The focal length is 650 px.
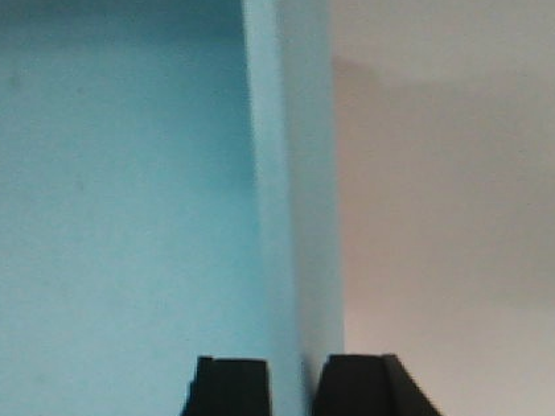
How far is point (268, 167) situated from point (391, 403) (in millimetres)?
41

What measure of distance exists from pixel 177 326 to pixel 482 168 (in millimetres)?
126

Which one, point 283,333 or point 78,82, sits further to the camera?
point 78,82

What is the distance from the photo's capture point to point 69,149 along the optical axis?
0.207 metres

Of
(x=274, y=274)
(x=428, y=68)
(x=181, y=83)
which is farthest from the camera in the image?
(x=428, y=68)

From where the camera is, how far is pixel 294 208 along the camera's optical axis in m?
0.105

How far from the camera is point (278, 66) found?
3.87 inches

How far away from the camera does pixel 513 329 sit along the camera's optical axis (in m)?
0.250

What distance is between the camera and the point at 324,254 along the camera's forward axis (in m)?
0.165

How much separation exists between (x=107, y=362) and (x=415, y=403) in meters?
0.136

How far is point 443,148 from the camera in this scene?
0.801 ft

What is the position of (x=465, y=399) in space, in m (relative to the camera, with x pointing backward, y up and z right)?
(-0.262, -0.078, 0.077)

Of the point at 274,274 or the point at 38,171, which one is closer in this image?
the point at 274,274

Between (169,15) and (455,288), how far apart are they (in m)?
0.144

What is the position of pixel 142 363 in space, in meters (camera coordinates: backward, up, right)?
(-0.208, -0.049, -0.043)

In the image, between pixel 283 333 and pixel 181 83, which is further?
pixel 181 83

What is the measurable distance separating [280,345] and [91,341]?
124 millimetres

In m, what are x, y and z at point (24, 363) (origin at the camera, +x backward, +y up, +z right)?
(-0.211, -0.050, -0.080)

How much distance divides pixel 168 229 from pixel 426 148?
10.2 centimetres

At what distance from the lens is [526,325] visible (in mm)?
249

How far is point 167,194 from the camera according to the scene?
0.683 feet

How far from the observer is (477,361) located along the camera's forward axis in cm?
25.6

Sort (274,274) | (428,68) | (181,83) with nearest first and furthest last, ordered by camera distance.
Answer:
(274,274) < (181,83) < (428,68)
